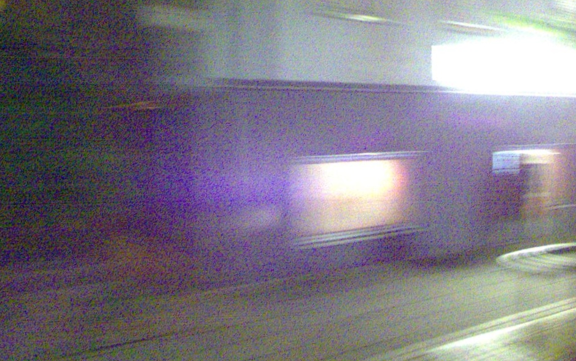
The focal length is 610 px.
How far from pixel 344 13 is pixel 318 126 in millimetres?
1217

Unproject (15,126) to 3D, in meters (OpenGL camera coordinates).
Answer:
(-2.03, 0.41, -5.03)

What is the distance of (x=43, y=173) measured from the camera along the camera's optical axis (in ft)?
16.6

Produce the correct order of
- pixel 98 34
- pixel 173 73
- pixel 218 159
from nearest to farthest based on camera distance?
pixel 218 159 → pixel 173 73 → pixel 98 34

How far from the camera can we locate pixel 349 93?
617 cm

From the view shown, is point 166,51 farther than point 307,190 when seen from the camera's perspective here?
Yes

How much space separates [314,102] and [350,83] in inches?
23.3

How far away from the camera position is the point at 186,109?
220 inches

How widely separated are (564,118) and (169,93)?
17.0ft

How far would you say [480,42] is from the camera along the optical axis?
724cm

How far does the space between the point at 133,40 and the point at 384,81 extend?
3.02 m

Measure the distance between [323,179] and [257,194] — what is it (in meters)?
0.85

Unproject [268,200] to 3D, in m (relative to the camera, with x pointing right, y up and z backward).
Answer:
(-0.16, -0.17, -5.82)

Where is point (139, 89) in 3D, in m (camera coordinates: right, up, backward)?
(-1.67, 1.02, -7.35)

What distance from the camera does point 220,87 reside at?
549 cm

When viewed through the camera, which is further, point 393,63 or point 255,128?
point 393,63

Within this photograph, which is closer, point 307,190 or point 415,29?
point 307,190

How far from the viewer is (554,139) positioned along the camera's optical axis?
7830mm

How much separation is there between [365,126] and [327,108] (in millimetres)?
490

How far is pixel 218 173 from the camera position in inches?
222

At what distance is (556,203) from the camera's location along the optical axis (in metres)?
8.00

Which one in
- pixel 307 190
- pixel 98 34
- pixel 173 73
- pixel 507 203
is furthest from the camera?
pixel 98 34

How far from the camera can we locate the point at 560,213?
796cm
